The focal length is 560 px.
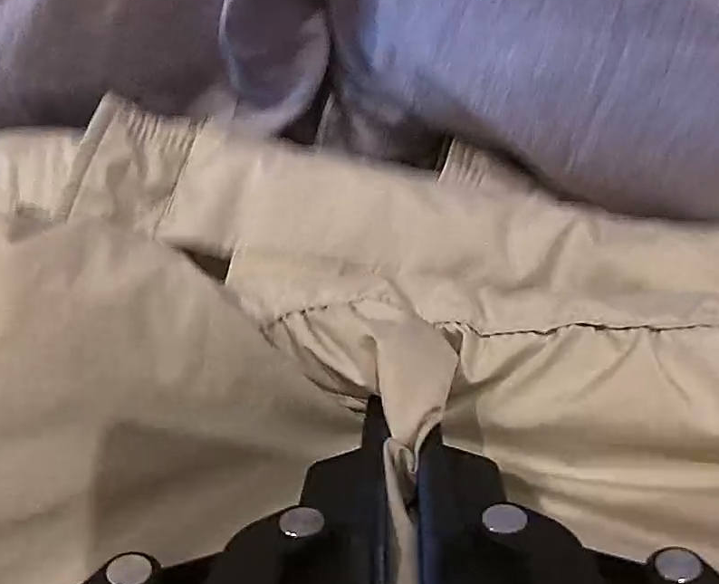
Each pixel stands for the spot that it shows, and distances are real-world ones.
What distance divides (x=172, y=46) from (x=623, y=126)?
0.598 ft

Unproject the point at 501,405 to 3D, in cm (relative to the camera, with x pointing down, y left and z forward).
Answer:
(2.4, -3.0, 11.3)

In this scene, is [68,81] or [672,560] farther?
[68,81]

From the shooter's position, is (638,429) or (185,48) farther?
(185,48)

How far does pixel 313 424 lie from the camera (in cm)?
12.7

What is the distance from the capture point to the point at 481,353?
0.381 ft

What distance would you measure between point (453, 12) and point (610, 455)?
14.0cm

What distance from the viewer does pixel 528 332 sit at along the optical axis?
0.12 m

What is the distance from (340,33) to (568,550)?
213mm

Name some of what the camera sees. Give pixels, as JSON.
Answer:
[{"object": "beige garment", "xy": [40, 406]}]

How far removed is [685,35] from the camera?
0.12m

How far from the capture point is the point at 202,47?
216mm

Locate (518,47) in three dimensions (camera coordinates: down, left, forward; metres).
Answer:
(-0.077, -0.049, 0.156)

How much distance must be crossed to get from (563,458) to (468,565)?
0.05 metres

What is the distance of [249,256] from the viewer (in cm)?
14.2

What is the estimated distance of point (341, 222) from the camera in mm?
137

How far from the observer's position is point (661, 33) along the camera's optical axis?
0.411 feet

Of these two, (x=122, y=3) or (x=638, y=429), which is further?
(x=122, y=3)
